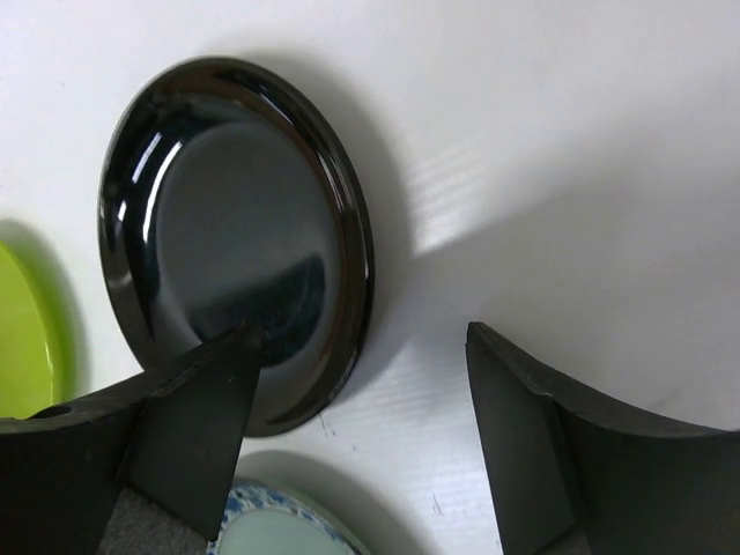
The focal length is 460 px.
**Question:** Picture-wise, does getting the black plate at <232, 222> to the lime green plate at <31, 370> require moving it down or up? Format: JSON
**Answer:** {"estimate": "down"}

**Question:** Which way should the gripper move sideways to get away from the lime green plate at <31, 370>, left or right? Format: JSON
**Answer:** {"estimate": "right"}

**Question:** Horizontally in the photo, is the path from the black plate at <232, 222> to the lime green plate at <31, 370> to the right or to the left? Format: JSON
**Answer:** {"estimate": "left"}

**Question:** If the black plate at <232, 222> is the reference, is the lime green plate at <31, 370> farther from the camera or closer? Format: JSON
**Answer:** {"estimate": "farther"}

